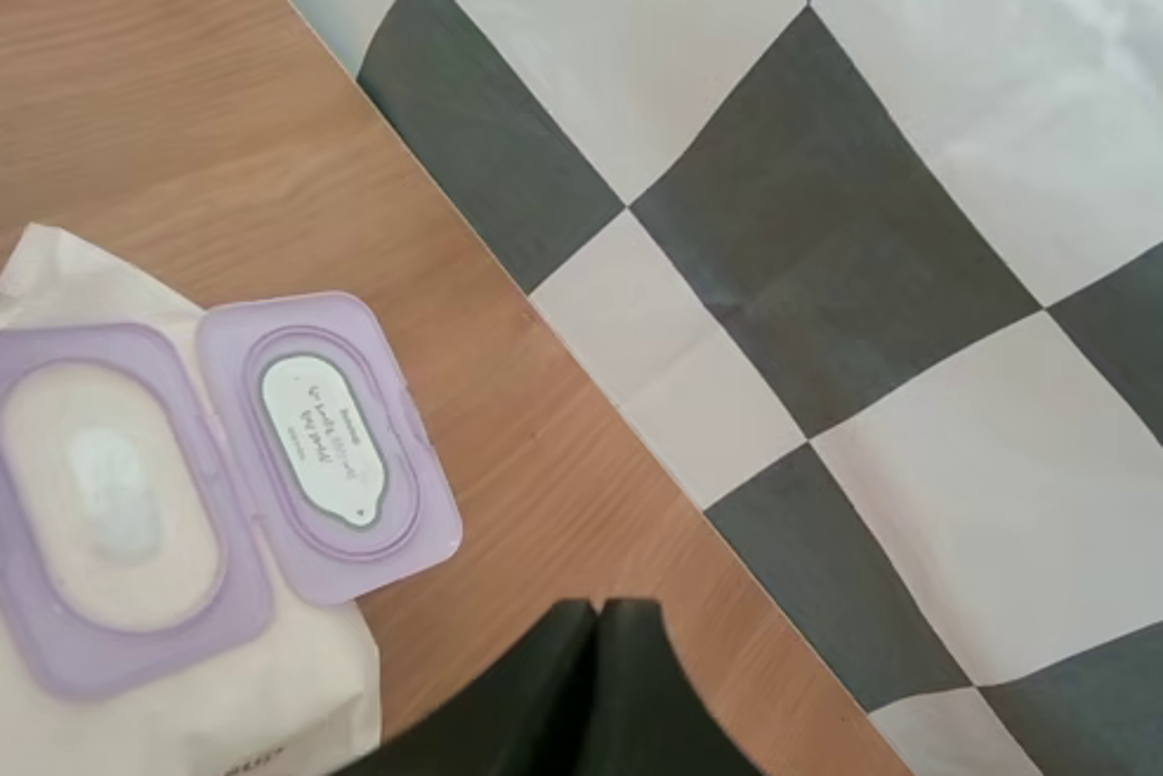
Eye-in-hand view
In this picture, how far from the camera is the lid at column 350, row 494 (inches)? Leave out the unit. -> 12.7
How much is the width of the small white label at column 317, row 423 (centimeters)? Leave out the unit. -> 2.9
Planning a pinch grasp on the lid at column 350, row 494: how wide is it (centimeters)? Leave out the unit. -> 6.8
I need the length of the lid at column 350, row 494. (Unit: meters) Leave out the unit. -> 0.110
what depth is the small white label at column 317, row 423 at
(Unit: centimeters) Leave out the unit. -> 32.4
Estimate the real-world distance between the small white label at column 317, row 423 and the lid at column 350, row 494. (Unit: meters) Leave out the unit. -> 0.028
